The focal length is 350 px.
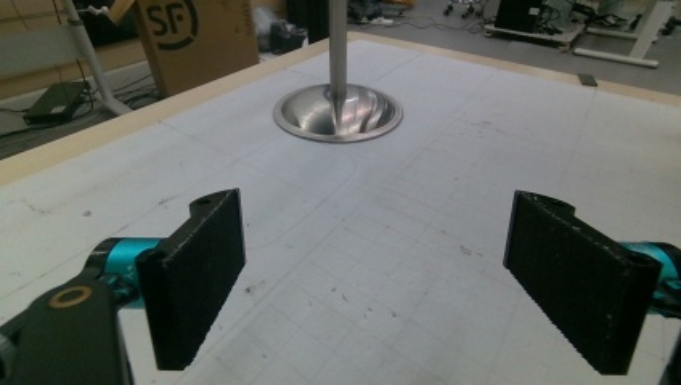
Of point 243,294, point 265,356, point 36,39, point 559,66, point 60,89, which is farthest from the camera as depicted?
point 559,66

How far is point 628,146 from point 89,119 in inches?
83.95

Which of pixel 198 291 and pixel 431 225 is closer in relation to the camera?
pixel 198 291

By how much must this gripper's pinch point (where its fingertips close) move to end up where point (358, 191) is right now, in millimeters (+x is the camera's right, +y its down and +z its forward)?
(6, -8, 179)

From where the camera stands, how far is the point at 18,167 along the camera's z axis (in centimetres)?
32.2

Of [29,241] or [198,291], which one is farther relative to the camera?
[29,241]

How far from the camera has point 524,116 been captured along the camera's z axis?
403 mm

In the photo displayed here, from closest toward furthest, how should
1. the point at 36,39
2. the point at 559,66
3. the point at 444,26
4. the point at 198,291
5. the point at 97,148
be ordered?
the point at 198,291 → the point at 97,148 → the point at 36,39 → the point at 559,66 → the point at 444,26

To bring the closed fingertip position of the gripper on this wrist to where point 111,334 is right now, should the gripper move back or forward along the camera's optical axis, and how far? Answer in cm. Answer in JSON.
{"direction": "back", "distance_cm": 6.3}

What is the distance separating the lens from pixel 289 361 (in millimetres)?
183

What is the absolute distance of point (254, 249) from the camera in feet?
0.799

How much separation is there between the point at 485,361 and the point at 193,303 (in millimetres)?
168

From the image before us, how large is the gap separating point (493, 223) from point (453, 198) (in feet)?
0.124

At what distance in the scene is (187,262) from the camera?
0.072m

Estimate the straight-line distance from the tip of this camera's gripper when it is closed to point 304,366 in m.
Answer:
0.111

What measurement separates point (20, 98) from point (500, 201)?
261.0 cm

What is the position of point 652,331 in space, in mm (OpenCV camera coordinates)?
(178, 79, 197)

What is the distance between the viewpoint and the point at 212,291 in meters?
0.082

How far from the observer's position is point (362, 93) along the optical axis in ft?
1.411

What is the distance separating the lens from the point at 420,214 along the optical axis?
27.2 cm

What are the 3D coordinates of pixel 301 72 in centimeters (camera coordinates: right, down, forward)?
(-5.7, -17.4, 50.5)

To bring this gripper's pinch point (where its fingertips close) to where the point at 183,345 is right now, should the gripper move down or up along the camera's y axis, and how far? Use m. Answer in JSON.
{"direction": "down", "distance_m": 0.024}

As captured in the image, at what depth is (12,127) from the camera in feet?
5.522

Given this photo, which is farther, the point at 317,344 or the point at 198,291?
the point at 317,344

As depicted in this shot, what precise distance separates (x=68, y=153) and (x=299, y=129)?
0.229 meters

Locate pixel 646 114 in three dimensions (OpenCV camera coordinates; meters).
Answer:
(0.365, -0.093, 0.413)

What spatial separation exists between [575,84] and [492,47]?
102.40 inches
